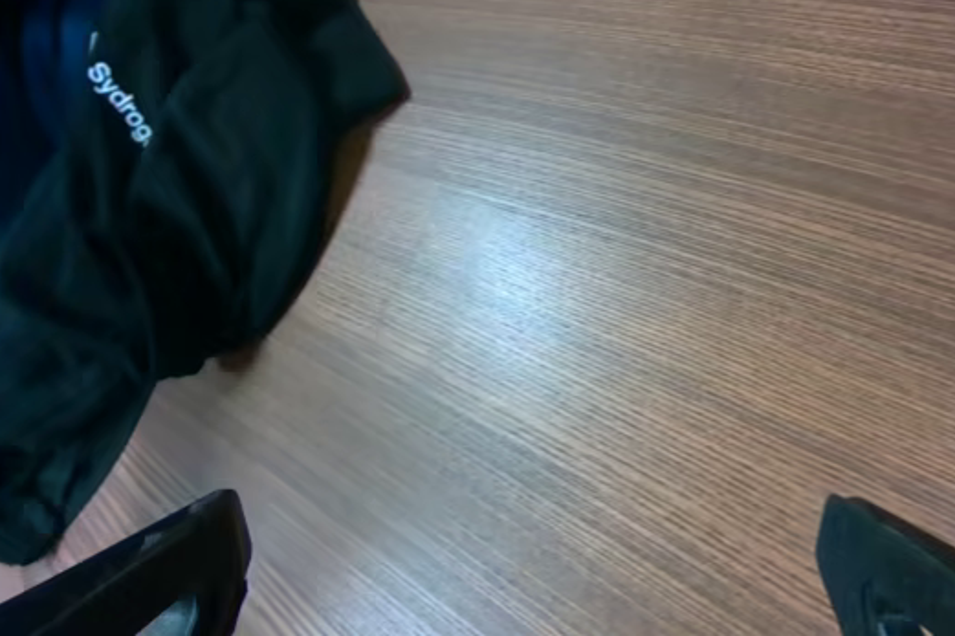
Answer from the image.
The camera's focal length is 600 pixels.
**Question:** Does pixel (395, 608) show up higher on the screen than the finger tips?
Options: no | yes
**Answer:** no

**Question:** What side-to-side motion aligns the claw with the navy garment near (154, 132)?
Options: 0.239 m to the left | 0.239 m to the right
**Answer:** 0.239 m to the left

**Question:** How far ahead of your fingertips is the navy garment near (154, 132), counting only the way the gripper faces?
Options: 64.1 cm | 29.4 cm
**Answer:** 29.4 cm

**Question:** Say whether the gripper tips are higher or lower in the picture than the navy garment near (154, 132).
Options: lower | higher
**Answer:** lower

